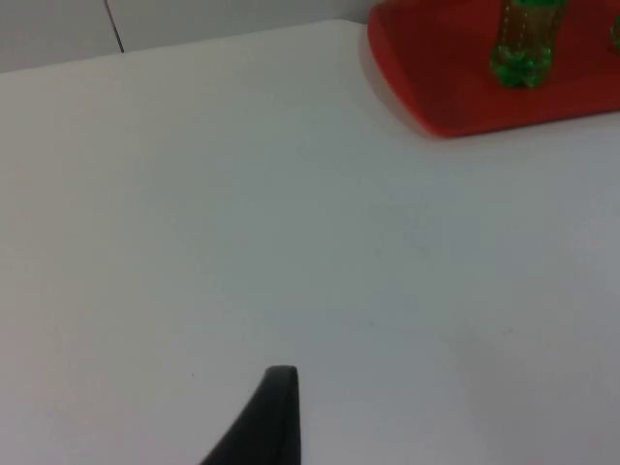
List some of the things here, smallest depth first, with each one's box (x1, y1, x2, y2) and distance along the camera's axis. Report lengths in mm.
green plastic bottle: [490, 0, 567, 87]; 608 mm
red tray: [368, 0, 620, 137]; 689 mm

